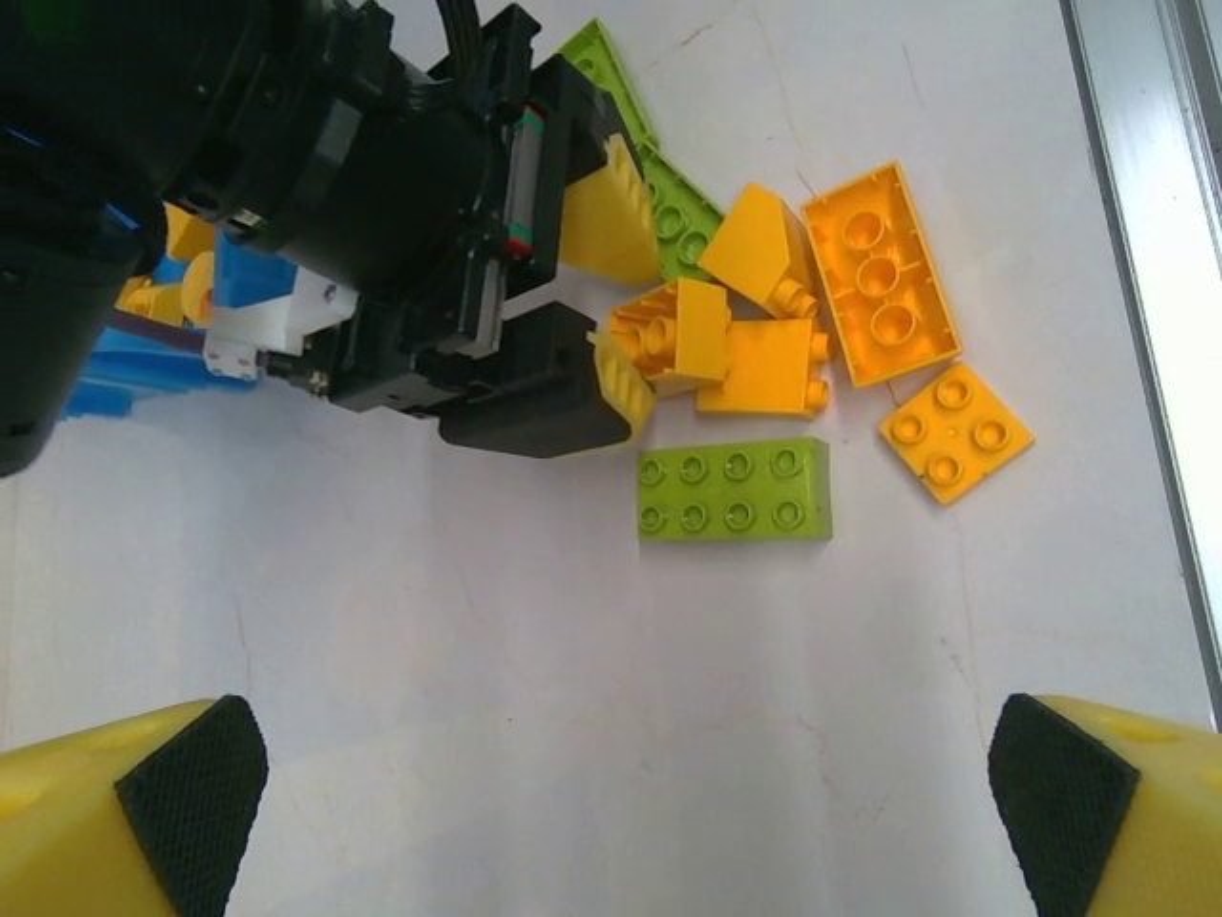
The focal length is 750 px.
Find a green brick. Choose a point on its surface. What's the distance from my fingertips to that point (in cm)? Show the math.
Where the fingertips would meet: pixel (624, 736), depth ~ 9.4 cm
Green brick: pixel (749, 491), depth ~ 24.1 cm
Forward = object depth - fingertip depth = 24.1 - 9.4 = 14.7 cm
Right of the fingertips ~ 4.2 cm
Down from the fingertips ~ -2.4 cm
Straight-line distance = sqrt(forward**2 + right**2 + down**2) = sqrt(14.7**2 + 4.2**2 + (-2.4)**2) = 15.5 cm
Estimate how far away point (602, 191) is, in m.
0.232
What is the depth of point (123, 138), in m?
0.143
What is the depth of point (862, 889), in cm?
23.0
